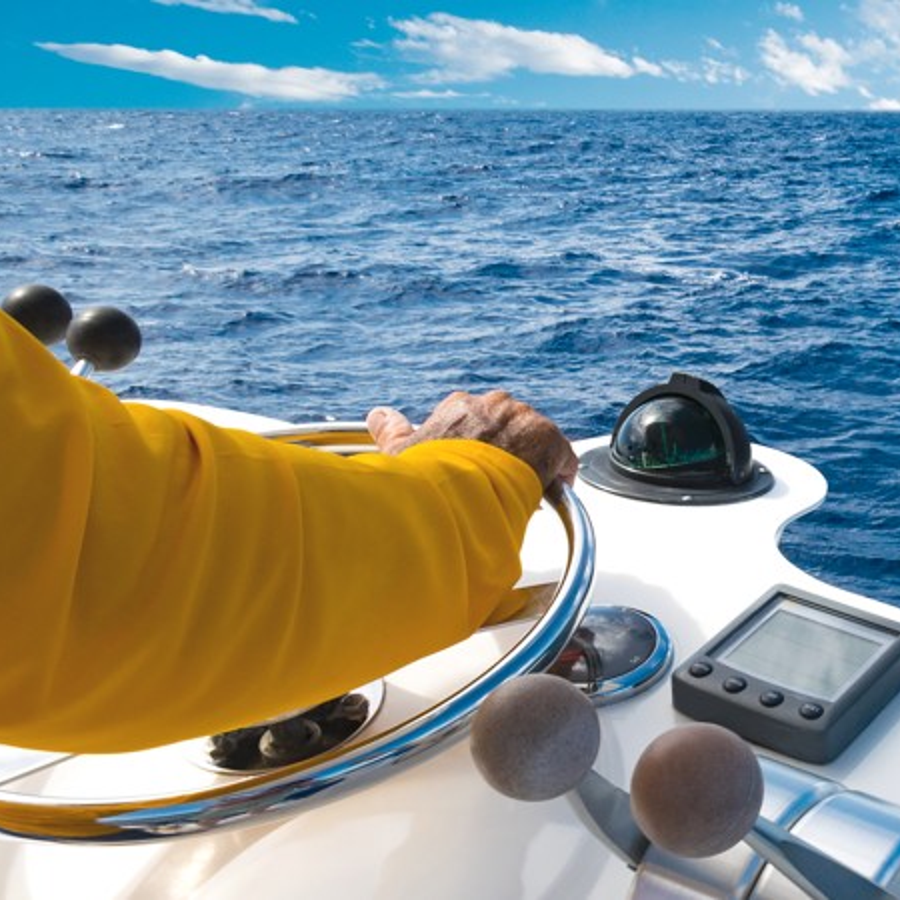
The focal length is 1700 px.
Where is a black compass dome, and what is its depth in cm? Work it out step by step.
Pixel: (679, 449)
Edges: (589, 453), (751, 451)
Size in pixels = √((751 - 589)² + (453 - 451)²) = 162 px
Physical size ≈ 12.5 cm
Distance = focal length · physical size / size in pixels = 1700 · 12.5 / 162 = 131.2 cm
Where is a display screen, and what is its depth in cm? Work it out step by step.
Pixel: (807, 649)
Edges: (723, 653), (891, 643)
Size in pixels = √((891 - 723)² + (653 - 643)²) = 168 px
Physical size ≈ 9.8 cm
Distance = focal length · physical size / size in pixels = 1700 · 9.8 / 168 = 99.2 cm
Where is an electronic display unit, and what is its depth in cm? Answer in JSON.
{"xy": [799, 675], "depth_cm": 96.0}
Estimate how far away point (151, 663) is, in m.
0.722
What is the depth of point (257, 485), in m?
0.742
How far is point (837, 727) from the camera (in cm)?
92.2
